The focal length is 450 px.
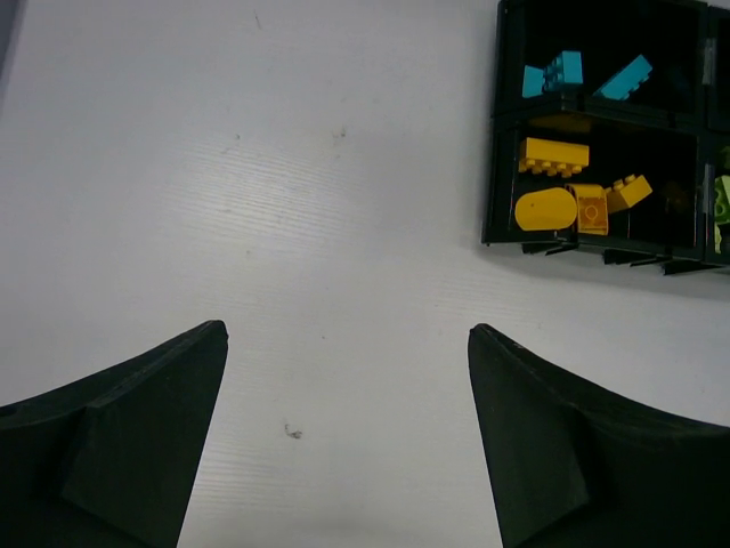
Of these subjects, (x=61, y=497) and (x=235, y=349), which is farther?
(x=235, y=349)

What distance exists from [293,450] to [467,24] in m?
0.45

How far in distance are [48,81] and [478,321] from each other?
438mm

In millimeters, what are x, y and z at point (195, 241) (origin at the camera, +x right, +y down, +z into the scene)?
(-144, -34, 388)

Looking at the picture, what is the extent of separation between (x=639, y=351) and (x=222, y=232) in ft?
1.38

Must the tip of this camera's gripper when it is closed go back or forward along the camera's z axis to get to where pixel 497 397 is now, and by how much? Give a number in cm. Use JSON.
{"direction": "back", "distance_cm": 3.5}

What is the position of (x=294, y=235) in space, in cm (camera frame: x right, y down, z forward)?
(-5.9, -4.0, 40.2)

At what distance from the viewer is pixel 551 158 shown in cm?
40.9

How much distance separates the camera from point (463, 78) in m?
0.44

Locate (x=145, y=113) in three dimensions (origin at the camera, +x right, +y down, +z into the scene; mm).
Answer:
(-191, -148, 392)

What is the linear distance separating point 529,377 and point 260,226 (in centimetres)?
33.5

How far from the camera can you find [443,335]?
1.363ft

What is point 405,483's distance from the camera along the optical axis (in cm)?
39.8

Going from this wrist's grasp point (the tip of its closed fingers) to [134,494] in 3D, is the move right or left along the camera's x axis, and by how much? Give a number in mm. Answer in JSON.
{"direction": "left", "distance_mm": 41}

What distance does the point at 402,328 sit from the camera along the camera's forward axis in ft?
1.34

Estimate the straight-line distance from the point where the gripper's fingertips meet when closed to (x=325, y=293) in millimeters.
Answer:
254

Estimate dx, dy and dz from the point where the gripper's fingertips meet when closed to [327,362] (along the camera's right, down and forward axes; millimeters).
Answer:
(-24, 56, 247)

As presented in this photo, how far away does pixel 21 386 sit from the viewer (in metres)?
0.36

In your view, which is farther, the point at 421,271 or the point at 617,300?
the point at 617,300

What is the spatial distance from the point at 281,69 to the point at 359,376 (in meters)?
0.29

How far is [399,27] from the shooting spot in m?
0.44

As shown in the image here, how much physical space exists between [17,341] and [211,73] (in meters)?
0.28

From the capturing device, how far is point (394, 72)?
0.43 metres

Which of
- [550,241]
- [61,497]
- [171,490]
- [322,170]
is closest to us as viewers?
[61,497]

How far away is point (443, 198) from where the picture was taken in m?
0.43

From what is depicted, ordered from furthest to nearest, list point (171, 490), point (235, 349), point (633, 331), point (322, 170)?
1. point (633, 331)
2. point (322, 170)
3. point (235, 349)
4. point (171, 490)

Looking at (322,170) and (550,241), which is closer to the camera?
(550,241)
